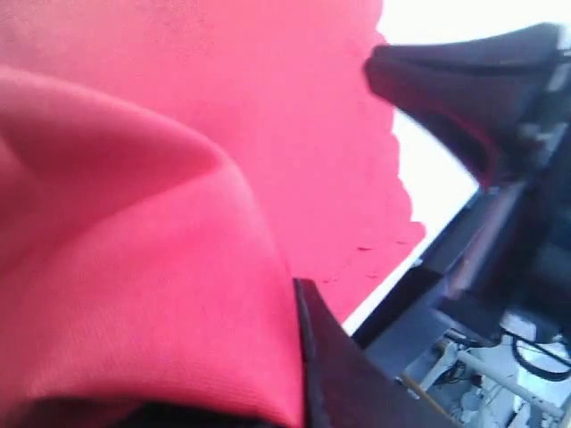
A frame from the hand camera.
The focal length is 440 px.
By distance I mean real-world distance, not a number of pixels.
What is the direct line distance between the spot at (331, 125) and the spot at (410, 338)?
Straight line: 11.3 in.
What depth does the camera see the spot at (256, 55) at?
Depth: 8.1 in.
closer one? the spot at (450, 185) / the spot at (331, 125)
The closer one is the spot at (331, 125).
